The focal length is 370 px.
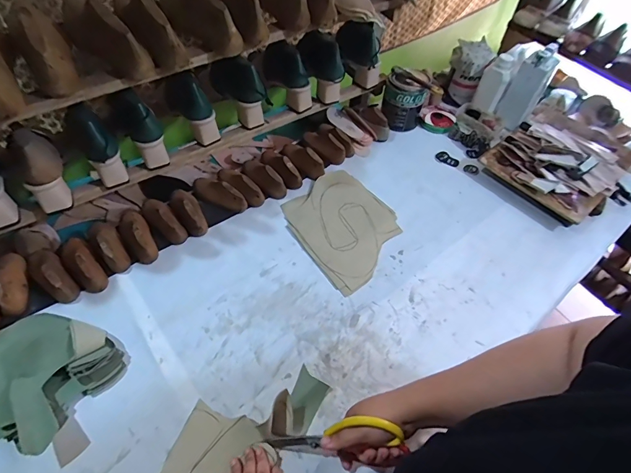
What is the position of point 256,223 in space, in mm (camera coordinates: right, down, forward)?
(-131, -29, 818)

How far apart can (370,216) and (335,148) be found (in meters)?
0.203

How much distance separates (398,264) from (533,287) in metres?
0.272

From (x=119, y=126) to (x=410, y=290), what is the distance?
2.204 feet

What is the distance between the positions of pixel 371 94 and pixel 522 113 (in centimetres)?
44.4

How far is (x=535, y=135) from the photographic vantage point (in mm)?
915

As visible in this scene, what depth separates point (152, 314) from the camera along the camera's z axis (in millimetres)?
680

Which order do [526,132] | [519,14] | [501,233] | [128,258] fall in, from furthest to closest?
[519,14] > [526,132] > [501,233] > [128,258]

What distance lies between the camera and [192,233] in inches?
30.49

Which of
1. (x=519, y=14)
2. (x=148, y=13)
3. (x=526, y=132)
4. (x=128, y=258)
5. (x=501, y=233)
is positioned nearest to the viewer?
(x=148, y=13)

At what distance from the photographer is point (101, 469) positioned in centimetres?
53.6

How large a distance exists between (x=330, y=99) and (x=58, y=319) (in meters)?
0.723

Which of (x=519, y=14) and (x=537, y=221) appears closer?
(x=537, y=221)

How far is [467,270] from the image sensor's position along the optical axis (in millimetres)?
756

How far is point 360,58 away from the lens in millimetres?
909

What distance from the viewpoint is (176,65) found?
23.75 inches

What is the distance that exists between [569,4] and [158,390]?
1.651 meters

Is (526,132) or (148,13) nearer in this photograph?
(148,13)

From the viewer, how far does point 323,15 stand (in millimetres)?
704

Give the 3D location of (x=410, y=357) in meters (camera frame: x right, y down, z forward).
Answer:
(0.168, 0.214, 0.652)

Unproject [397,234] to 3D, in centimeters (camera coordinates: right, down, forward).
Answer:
(17.9, -0.5, 80.6)

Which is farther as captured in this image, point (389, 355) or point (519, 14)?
point (519, 14)

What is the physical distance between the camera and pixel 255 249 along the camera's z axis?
770 millimetres
